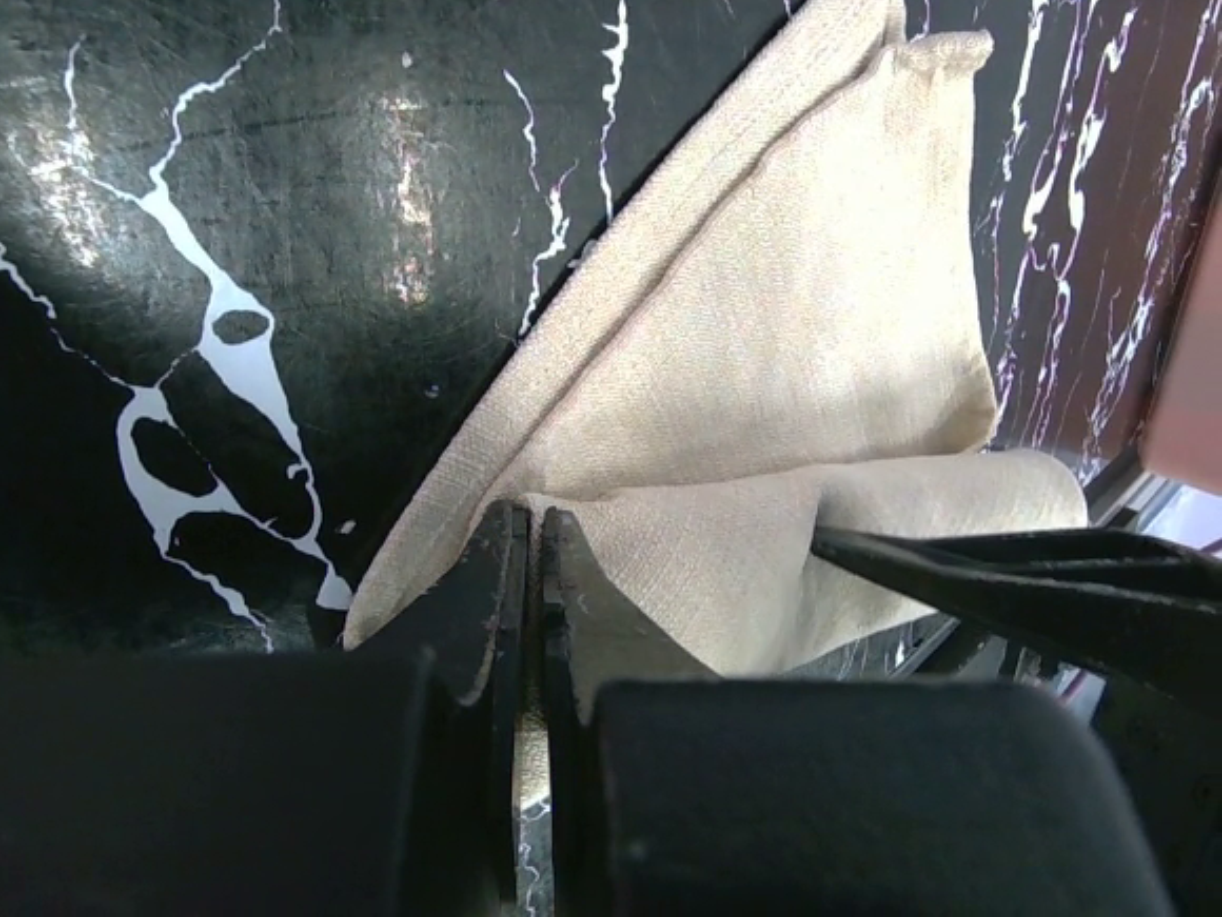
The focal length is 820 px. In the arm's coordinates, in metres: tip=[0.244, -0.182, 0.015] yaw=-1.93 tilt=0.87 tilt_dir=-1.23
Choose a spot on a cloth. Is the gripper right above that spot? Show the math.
Cloth: pixel (755, 367)
Going straight down, the gripper lands at: (540, 525)
Offset right in the image ≈ 0.073 m
Offset up in the image ≈ 0.014 m
Image right, in the arm's axes = (cos(yaw), sin(yaw)) = (cos(-1.93), sin(-1.93)) = (-0.352, -0.936)
Image up, in the arm's axes = (-sin(yaw), cos(yaw)) = (0.936, -0.352)
Move = offset right * image right + offset up * image up = 0.073 * (-0.352, -0.936) + 0.014 * (0.936, -0.352) = (-0.013, -0.073) m
New position = tip + move = (0.244, -0.182) + (-0.013, -0.073) = (0.231, -0.255) m
Distance to move = sqrt((-0.013)^2 + (-0.073)^2) = 0.074 m
Lined up (within 0.02 m)? 0.074 >= 0.02, so no
